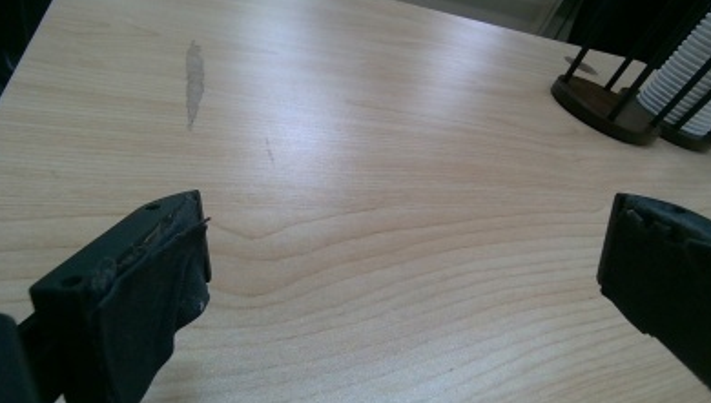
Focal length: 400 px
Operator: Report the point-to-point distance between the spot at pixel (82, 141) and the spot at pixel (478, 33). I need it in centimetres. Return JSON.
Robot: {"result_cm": 43.9}
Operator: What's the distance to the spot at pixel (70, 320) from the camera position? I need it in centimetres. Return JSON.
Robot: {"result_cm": 5.4}
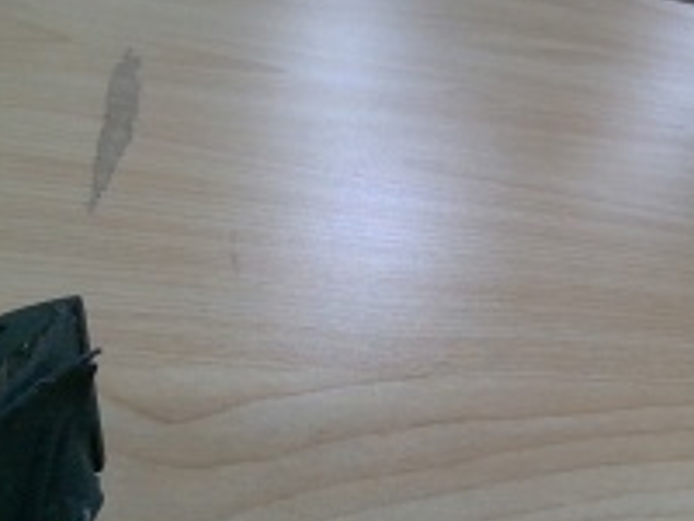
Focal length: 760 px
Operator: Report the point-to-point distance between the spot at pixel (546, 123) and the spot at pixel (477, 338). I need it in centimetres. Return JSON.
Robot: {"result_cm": 13.8}
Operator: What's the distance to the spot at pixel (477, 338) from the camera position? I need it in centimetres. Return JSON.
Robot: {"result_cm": 18.6}
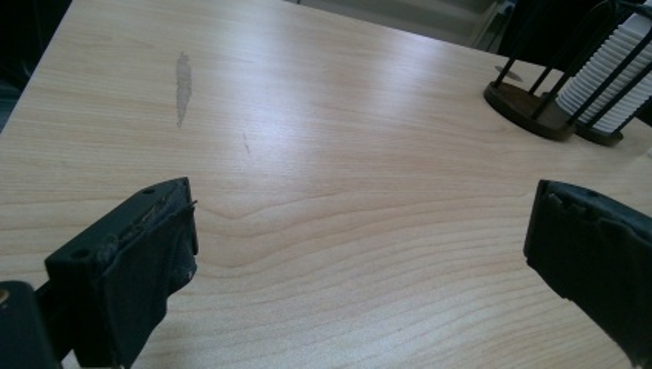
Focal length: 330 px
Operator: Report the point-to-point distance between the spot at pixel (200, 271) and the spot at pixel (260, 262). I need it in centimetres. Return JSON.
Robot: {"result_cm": 2.4}
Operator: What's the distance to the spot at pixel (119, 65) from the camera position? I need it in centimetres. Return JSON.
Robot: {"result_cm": 20.9}
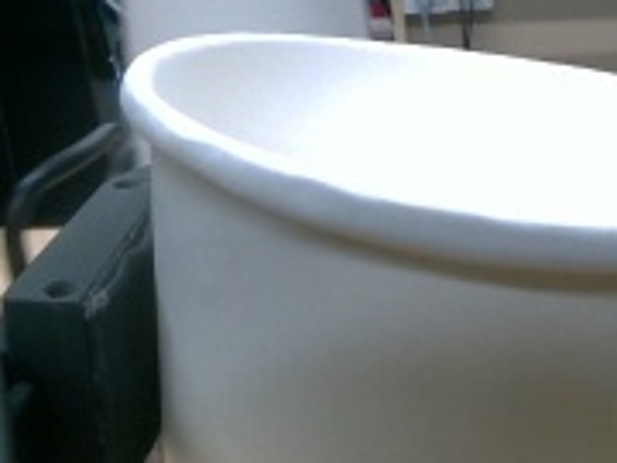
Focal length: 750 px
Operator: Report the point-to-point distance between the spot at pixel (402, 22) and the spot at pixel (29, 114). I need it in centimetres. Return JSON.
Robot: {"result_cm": 72.3}
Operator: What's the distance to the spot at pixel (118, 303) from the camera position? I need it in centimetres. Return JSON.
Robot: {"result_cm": 7.3}
